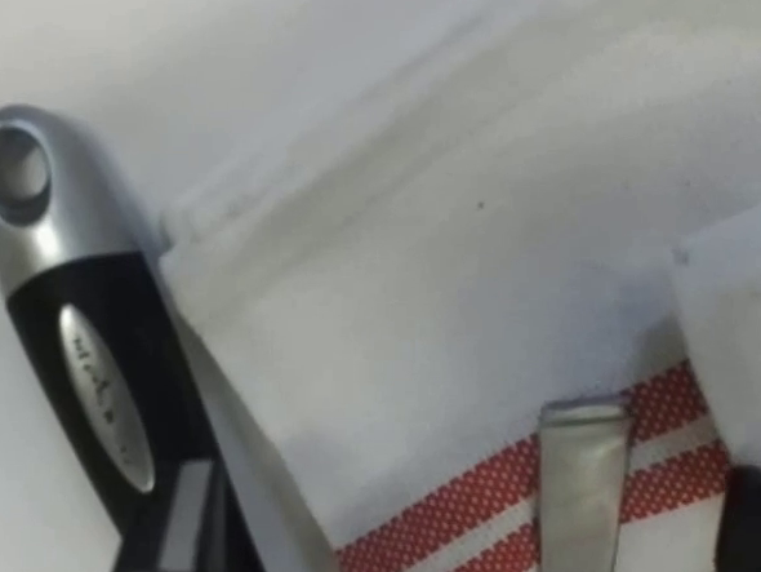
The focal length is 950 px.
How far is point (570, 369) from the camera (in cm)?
16.5
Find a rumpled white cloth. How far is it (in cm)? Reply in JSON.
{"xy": [421, 340], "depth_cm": 17.1}
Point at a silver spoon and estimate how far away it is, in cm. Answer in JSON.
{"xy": [579, 546], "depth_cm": 16.9}
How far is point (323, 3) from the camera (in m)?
0.18
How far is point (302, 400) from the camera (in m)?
0.18
